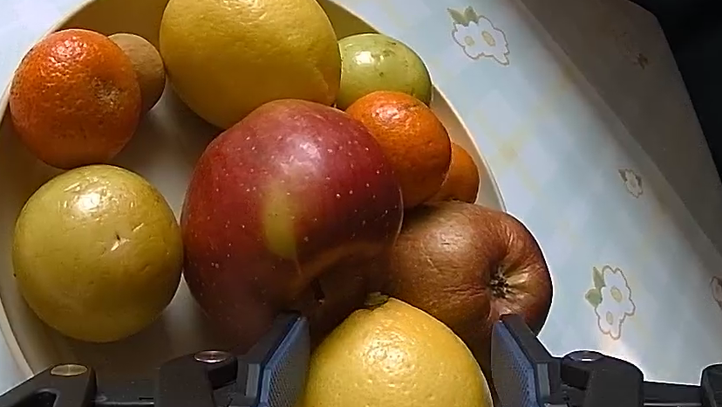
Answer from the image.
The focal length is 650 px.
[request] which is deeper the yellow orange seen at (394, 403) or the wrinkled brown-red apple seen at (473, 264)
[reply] Farther: the wrinkled brown-red apple
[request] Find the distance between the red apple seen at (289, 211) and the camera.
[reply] Depth: 15.3 centimetres.
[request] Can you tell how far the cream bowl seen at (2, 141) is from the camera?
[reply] Maybe 15.1 centimetres.
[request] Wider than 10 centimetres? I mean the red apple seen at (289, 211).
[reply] No.
